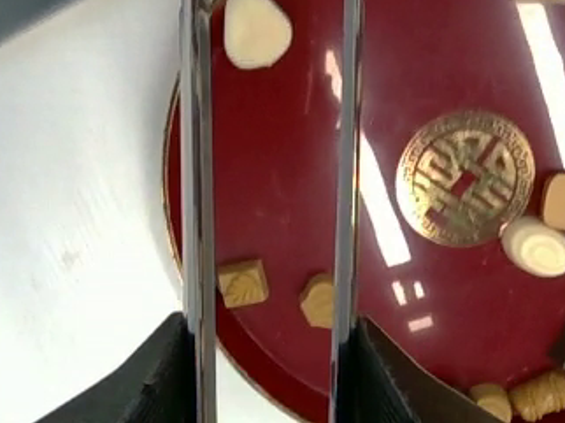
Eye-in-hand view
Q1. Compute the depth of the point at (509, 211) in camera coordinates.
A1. 0.355 m

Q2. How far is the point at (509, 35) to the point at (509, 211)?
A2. 0.087 m

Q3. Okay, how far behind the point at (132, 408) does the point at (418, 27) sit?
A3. 0.245 m

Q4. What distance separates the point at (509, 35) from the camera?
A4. 0.336 m

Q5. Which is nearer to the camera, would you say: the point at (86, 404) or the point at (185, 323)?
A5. the point at (86, 404)

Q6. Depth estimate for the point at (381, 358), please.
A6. 0.113 m

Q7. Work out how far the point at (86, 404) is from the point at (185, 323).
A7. 0.047 m

